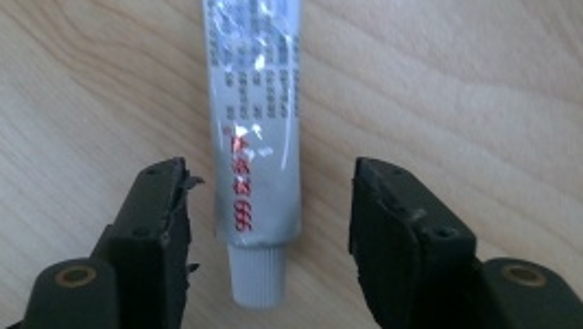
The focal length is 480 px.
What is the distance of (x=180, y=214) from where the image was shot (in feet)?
0.274

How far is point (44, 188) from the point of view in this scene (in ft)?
0.399

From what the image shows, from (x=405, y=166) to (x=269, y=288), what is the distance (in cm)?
4.8

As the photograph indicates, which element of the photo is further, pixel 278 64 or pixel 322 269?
pixel 322 269

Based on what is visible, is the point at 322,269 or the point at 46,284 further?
the point at 322,269

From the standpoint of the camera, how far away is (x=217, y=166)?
107mm

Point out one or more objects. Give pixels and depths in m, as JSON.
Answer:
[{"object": "white tube", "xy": [254, 129], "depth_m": 0.105}]

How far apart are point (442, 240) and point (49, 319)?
5.7 centimetres

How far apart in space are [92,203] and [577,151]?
0.130 metres

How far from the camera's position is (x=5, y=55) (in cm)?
11.2

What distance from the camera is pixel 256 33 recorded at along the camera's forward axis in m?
0.102

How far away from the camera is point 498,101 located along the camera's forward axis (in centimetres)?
12.8

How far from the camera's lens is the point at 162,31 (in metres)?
0.115

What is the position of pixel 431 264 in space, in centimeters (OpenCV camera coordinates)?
(2.1, 1.6, 7.6)

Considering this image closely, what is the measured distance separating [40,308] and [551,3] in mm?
129

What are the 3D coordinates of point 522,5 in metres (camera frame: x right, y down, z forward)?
(0.055, -0.039, 0.123)

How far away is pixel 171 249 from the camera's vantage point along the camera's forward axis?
7.5 cm

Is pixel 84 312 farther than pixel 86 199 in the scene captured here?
No
